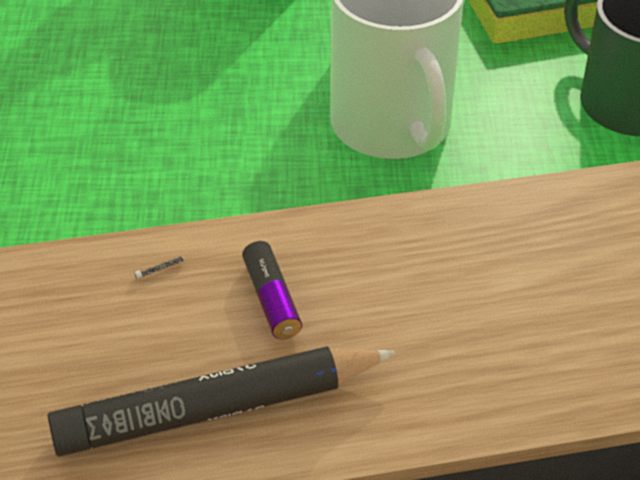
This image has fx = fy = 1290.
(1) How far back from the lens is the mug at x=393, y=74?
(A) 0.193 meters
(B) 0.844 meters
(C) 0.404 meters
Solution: B
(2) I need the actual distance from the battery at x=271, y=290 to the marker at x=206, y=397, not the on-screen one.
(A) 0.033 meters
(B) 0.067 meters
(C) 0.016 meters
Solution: B
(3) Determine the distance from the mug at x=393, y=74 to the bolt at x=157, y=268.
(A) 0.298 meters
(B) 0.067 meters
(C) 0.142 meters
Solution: A
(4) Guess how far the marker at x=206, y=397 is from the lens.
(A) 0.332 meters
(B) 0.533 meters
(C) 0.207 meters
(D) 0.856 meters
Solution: B
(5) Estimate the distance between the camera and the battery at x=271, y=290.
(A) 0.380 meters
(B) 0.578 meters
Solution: B
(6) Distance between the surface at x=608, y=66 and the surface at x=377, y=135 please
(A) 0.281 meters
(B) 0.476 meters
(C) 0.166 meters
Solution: C
